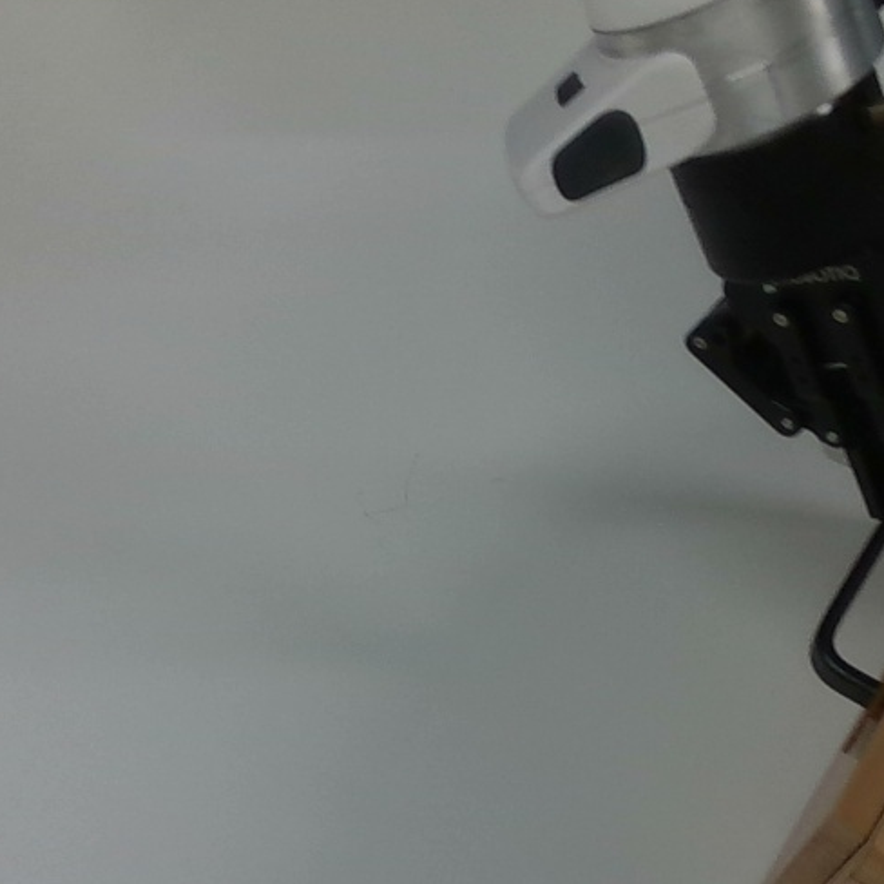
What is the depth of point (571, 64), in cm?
56.4
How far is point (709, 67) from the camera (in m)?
0.511
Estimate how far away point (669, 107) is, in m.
0.520
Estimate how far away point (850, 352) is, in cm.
58.5
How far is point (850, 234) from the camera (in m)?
0.545
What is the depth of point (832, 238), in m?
0.544
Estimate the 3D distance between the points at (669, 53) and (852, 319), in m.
0.122
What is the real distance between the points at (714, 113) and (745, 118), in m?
0.010
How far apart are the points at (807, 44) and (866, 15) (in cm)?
3.0
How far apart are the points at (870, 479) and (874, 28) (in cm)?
17.9
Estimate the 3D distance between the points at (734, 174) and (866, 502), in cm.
16.4
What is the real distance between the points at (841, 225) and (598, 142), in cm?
8.8
